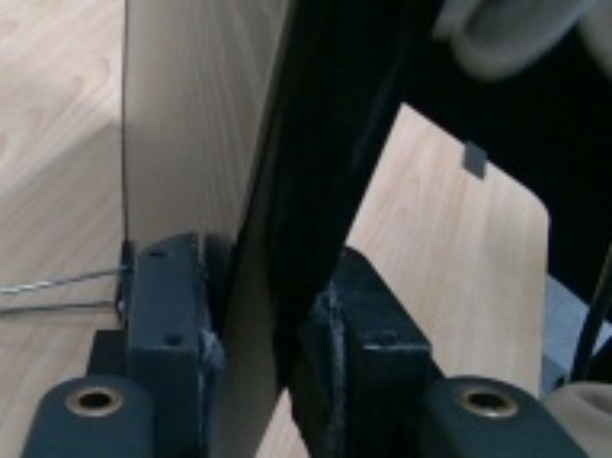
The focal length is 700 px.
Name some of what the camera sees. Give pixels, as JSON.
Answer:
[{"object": "thin wire clip", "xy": [46, 293]}]

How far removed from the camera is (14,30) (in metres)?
0.421

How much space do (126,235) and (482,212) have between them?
1.088 feet

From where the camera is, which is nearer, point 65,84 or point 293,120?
point 293,120

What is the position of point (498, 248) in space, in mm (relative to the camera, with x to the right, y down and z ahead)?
(141, 16, 561)

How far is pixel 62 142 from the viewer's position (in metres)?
0.379

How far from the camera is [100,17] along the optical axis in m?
0.481

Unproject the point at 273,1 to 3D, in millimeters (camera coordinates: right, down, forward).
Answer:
(-4, -23, 74)

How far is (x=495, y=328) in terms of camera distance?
48.8 centimetres

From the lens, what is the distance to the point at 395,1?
6.8cm

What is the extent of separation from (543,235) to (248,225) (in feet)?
1.853

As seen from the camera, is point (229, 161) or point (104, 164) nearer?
point (229, 161)

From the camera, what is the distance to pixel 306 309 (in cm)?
8.9

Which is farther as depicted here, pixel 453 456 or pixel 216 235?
pixel 216 235

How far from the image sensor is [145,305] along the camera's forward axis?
8.8cm

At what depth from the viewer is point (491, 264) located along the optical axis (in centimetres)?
53.9

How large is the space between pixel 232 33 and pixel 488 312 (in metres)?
0.428

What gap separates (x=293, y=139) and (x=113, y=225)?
0.982 ft
